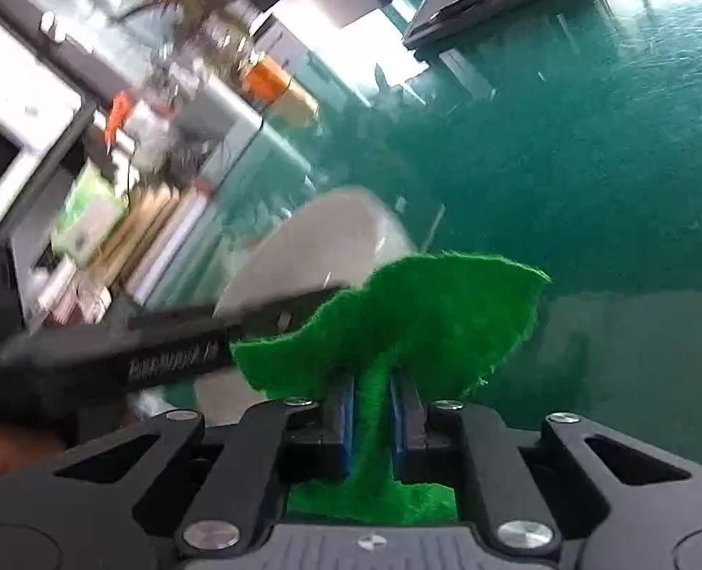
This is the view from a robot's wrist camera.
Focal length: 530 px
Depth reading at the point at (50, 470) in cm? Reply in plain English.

About 6.7 centimeters.

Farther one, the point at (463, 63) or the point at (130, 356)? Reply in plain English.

Looks like the point at (463, 63).

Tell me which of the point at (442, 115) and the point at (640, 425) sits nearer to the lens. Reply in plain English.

Pretty sure it's the point at (640, 425).

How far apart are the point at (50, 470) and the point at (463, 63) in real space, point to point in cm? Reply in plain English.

Approximately 35.3 centimeters.

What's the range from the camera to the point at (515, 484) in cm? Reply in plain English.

Close to 6.8 centimeters.

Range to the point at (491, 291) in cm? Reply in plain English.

It's 13.2 centimeters away.

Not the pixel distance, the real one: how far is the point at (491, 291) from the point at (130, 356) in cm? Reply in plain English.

Looks like 12.7 centimeters.

